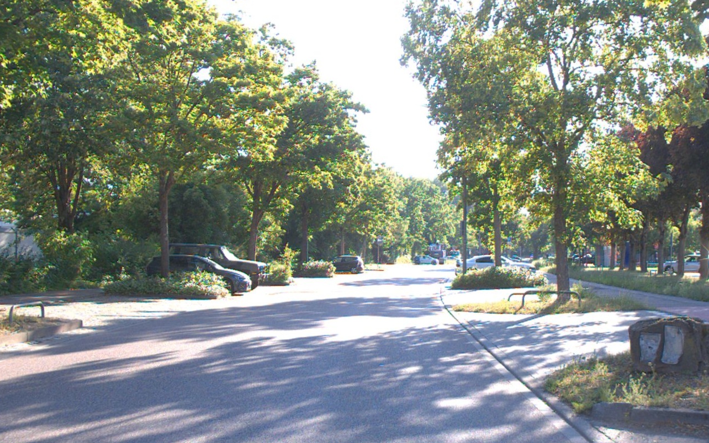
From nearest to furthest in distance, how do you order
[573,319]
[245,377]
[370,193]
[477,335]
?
1. [245,377]
2. [477,335]
3. [573,319]
4. [370,193]

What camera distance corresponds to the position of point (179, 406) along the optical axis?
8.56 m

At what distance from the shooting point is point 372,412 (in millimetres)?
8330

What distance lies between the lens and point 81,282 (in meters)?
37.0

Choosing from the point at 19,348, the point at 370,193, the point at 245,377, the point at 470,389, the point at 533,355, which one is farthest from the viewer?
the point at 370,193

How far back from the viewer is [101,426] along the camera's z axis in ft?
25.1

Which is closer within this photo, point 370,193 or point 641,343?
point 641,343

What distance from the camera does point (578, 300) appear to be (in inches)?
907

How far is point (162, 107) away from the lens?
33.9 metres

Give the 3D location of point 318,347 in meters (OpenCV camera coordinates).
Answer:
(-0.56, 1.87, 13.84)

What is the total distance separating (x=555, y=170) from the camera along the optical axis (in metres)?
22.7

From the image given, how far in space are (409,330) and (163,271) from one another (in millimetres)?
18114

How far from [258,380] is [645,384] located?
4.35 metres

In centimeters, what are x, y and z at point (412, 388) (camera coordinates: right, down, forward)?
(64, 176, 983)

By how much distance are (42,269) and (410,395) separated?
27.0m

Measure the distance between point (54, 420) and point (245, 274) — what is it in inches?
1119

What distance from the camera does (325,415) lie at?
812 centimetres

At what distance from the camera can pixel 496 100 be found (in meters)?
20.9

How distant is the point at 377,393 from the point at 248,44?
2448 cm

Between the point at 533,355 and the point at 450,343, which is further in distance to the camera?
the point at 450,343

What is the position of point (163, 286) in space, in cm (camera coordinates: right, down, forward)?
(-683, 222, 3214)

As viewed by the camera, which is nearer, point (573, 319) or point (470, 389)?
point (470, 389)

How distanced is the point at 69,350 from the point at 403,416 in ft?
25.2
